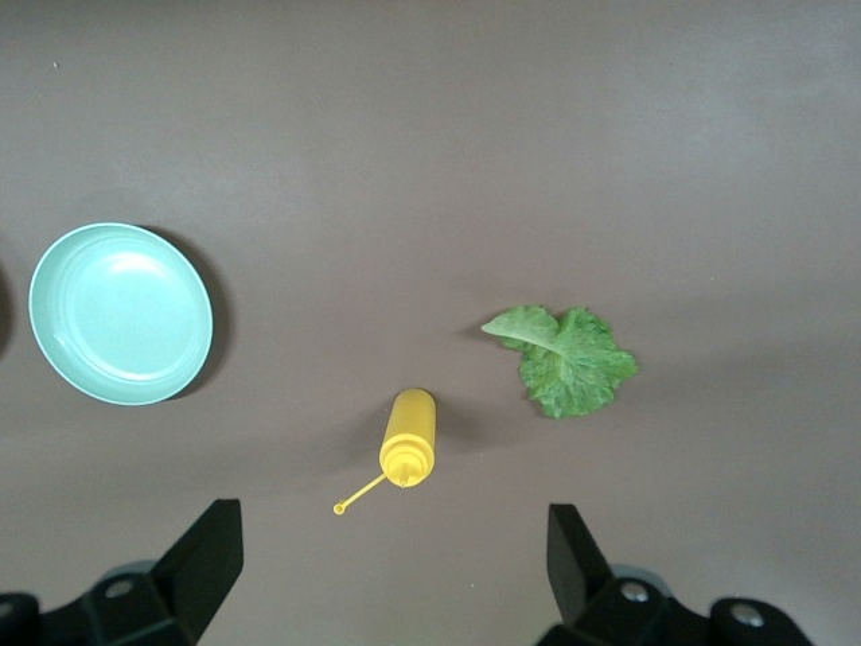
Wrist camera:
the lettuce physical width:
10.8 cm.
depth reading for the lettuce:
55.1 cm.
